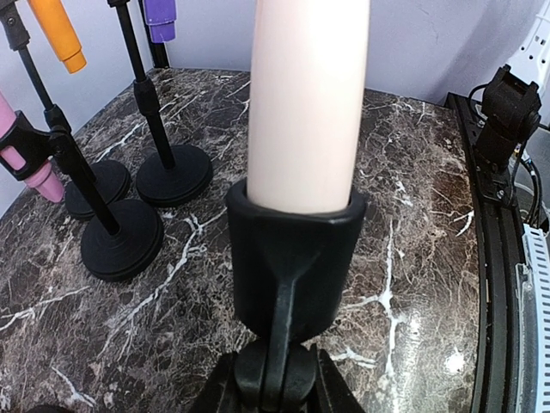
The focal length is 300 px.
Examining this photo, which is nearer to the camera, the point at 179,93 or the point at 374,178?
the point at 374,178

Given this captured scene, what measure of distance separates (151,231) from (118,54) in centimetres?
50.4

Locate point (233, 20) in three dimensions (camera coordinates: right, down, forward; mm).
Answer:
(-78, -424, 575)

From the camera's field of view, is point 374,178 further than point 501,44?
No

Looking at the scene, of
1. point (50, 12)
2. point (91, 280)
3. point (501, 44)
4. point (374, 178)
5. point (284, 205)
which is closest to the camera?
point (284, 205)

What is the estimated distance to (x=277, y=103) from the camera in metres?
0.07

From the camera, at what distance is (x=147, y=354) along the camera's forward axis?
0.24 m

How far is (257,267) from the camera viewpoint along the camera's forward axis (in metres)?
0.08

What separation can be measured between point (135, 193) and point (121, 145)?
5.12 inches

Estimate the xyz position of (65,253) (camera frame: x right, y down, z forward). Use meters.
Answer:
(-0.263, 0.060, 0.319)

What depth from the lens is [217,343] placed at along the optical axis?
0.25 meters

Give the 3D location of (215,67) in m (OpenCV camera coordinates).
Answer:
(-0.134, -0.356, 0.687)

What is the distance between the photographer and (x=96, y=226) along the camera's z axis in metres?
0.32

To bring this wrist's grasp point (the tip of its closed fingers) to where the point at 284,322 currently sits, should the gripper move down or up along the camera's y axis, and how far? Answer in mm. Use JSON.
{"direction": "up", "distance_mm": 25}

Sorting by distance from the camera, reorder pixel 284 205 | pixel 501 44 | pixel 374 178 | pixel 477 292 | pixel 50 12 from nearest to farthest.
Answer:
pixel 284 205
pixel 50 12
pixel 477 292
pixel 374 178
pixel 501 44

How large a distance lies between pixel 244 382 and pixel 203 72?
2.150 feet

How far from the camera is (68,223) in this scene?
35.2 centimetres

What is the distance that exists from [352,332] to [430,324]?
82 mm

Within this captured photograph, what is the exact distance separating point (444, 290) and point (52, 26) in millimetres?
499

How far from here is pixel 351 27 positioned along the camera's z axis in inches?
2.40

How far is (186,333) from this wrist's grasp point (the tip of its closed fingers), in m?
0.20

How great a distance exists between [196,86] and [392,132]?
1.285 feet

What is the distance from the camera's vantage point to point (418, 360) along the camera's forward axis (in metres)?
0.23

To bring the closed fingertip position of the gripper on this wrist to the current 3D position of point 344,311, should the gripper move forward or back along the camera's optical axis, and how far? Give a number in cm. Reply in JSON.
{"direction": "forward", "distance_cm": 17.2}

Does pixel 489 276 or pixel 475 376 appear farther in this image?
pixel 489 276

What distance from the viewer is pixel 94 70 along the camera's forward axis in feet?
1.70

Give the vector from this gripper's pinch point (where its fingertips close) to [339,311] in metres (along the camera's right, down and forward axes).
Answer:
(0.066, 0.045, 0.173)
